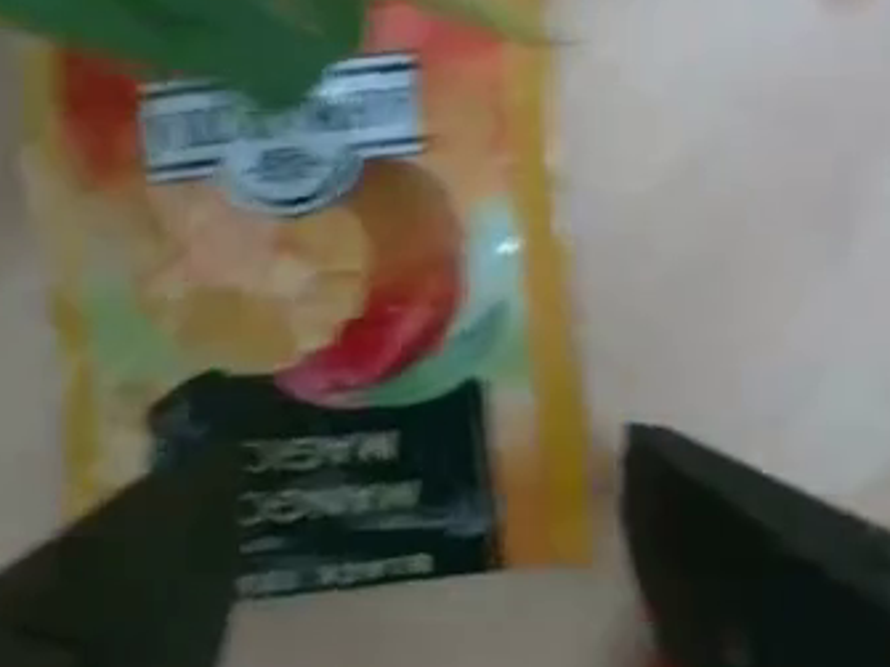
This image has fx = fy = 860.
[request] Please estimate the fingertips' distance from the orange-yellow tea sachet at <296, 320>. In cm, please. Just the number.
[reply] 2.3
